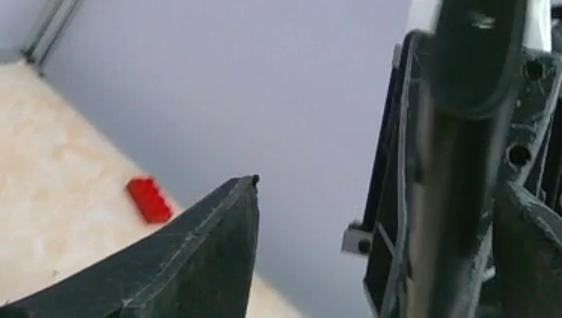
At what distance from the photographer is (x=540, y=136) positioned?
0.718 ft

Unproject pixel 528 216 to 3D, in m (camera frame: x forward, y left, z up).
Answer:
(0.119, -0.047, -0.011)

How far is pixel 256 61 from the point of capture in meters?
0.889

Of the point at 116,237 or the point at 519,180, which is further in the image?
the point at 116,237

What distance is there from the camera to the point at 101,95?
99.9 centimetres

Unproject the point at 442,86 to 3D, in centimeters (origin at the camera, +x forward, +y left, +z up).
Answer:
(9.4, -2.4, 1.1)

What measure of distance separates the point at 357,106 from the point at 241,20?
196mm

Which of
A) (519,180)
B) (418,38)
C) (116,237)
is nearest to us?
(519,180)

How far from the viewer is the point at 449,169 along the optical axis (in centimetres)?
10.2

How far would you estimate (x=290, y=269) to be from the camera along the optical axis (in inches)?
36.59

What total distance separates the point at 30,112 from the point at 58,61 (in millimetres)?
167

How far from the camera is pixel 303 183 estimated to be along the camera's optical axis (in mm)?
911

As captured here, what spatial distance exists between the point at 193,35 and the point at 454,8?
2.761 ft

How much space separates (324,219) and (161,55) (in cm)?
32.6

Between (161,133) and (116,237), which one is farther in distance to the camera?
(161,133)

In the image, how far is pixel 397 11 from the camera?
79.8 cm

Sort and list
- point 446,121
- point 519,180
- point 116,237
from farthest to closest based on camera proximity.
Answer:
point 116,237 > point 519,180 > point 446,121

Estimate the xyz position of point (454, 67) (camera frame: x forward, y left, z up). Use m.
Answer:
(0.095, -0.026, 0.014)

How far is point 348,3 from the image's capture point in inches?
32.25

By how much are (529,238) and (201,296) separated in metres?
0.056

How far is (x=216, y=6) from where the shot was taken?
89.2cm

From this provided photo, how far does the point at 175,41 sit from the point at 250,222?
0.820 meters
